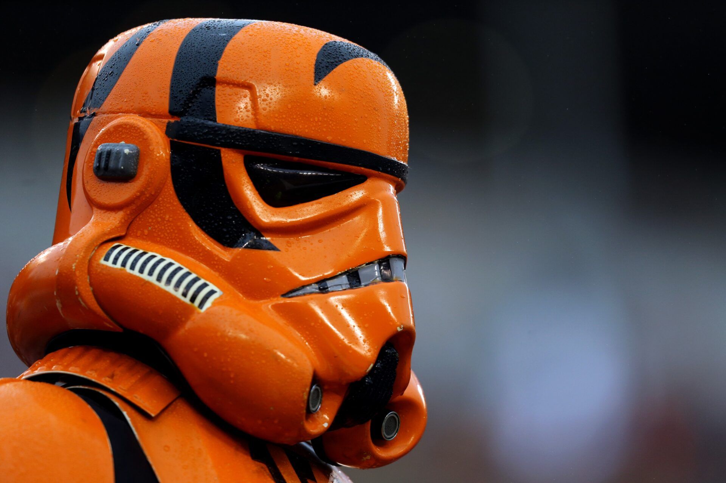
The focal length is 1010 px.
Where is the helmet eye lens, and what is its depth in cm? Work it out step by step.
Position in the image: (295, 181)
Opposite edges: (250, 178), (363, 181)
Apparent size = sqrt((363 - 250)^2 + (181 - 178)^2) = 113 px
Real size: about 7.5 cm
Distance from the camera = focal length * real size / apparent size = 1010 * 7.5 / 113 = 67.0 cm
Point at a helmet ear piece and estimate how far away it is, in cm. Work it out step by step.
Position in the image: (125, 164)
Opposite edges: (107, 209), (146, 119)
Apparent size = sqrt((146 - 107)^2 + (209 - 119)^2) = 98 px
Real size: about 6.3 cm
Distance from the camera = focal length * real size / apparent size = 1010 * 6.3 / 98 = 64.9 cm
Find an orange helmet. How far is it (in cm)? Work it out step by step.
Position in the image: (239, 229)
Opposite edges: (131, 30), (366, 465)
Apparent size = sqrt((366 - 131)^2 + (465 - 30)^2) = 494 px
Real size: about 32.1 cm
Distance from the camera = focal length * real size / apparent size = 1010 * 32.1 / 494 = 65.6 cm
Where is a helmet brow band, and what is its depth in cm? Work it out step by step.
Position in the image: (280, 145)
Opposite edges: (166, 126), (406, 167)
Apparent size = sqrt((406 - 166)^2 + (167 - 126)^2) = 243 px
Real size: about 15.8 cm
Distance from the camera = focal length * real size / apparent size = 1010 * 15.8 / 243 = 65.7 cm
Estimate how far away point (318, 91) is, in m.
0.67
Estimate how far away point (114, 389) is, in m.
0.62
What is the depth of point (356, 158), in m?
0.68
